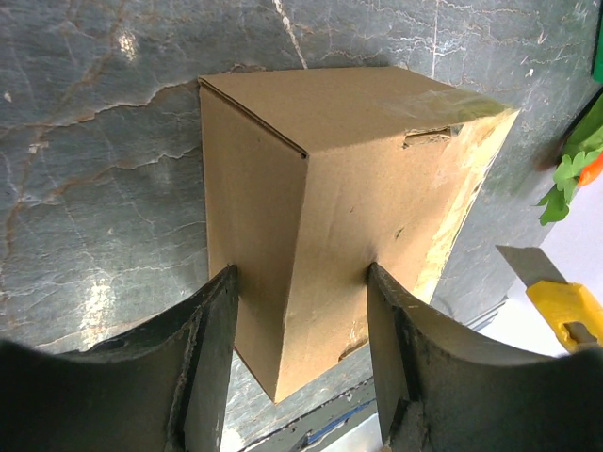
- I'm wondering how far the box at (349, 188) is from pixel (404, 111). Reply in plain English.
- 37 mm
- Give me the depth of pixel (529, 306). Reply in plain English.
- About 776 mm.
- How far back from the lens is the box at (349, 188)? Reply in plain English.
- The depth is 101 mm.
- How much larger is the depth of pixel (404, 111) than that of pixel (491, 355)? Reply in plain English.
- Just about 57 mm.
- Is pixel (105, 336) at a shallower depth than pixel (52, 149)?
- No.
